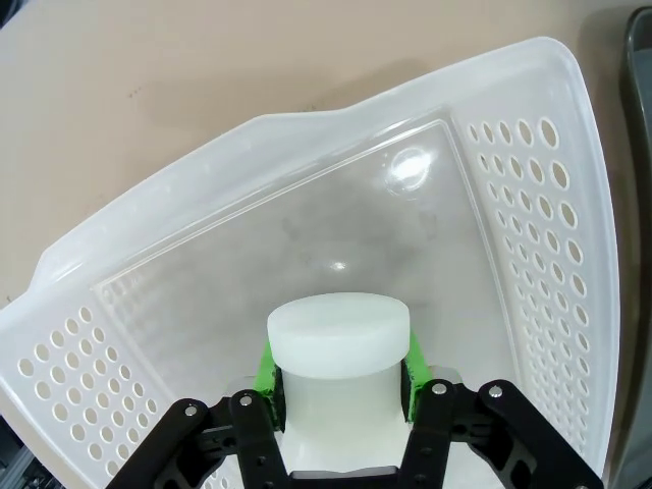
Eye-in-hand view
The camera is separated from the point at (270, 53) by 5 inches.
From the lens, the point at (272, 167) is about 3 inches away.
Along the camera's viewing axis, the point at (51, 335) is 5 inches out.
